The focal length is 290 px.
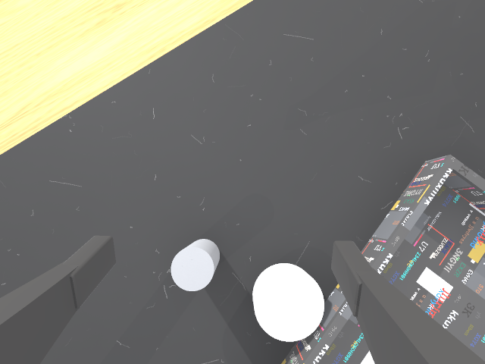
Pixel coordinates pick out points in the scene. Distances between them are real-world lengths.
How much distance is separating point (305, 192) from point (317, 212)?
0.059 ft

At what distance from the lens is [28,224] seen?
0.227 m

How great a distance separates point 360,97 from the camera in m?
0.242

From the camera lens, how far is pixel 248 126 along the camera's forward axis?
0.780 ft

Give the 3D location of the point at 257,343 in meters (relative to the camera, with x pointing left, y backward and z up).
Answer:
(-0.011, -0.220, -0.123)

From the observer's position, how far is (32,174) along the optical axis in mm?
232

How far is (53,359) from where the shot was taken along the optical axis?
21.7 cm

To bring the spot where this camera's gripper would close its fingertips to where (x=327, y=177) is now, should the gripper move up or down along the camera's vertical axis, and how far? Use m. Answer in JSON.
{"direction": "up", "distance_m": 0.031}

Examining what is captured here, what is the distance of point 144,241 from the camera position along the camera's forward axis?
0.745 ft

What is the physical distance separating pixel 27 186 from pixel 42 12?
1.076 meters

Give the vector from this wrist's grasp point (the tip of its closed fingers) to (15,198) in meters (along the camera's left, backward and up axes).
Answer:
(0.172, -0.116, 0.014)

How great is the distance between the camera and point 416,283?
223 millimetres

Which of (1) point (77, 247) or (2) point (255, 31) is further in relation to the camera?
(2) point (255, 31)

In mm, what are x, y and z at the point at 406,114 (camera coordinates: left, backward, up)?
(-137, -241, 56)

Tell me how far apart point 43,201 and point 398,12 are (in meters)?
0.335

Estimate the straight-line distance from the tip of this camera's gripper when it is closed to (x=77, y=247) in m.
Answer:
0.168

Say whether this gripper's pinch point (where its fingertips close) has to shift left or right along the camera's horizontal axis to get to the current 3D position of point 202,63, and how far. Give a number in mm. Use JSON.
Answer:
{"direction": "left", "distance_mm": 26}

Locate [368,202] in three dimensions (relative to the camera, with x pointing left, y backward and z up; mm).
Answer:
(-101, -233, -16)

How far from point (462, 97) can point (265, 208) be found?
0.191 meters

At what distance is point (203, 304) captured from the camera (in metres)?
0.223

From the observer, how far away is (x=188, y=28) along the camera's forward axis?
0.983 meters

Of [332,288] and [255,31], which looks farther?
[255,31]

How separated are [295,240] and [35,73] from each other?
1.108m

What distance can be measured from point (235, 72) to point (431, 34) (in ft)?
0.566
